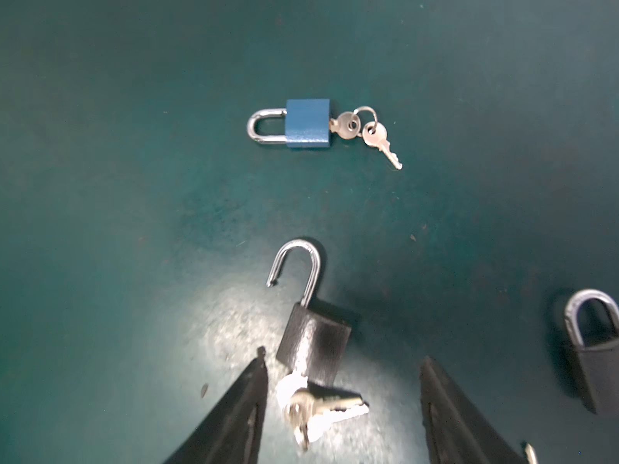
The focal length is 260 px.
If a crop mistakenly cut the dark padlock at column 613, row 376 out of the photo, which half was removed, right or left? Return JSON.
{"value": "right"}
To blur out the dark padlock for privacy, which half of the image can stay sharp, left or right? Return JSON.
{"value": "left"}
